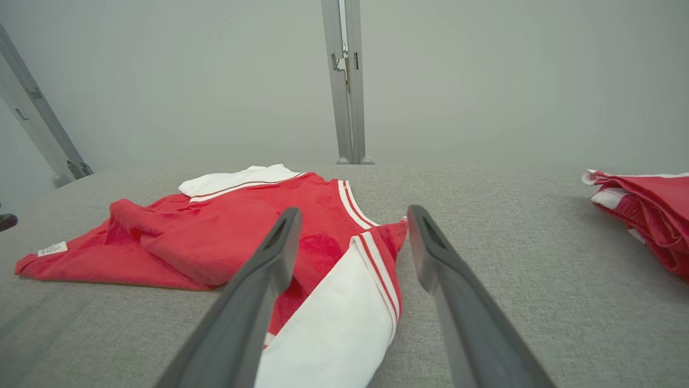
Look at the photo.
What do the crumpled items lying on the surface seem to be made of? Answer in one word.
Fabric
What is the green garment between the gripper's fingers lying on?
It's red and white, not green; it's on a grey surface.
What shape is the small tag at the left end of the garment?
The tag is roughly rectangular.
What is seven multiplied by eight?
Seven multiplied by eight is fifty-six.
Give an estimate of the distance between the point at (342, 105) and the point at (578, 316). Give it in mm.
610mm
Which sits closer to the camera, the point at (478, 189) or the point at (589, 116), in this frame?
The point at (478, 189)
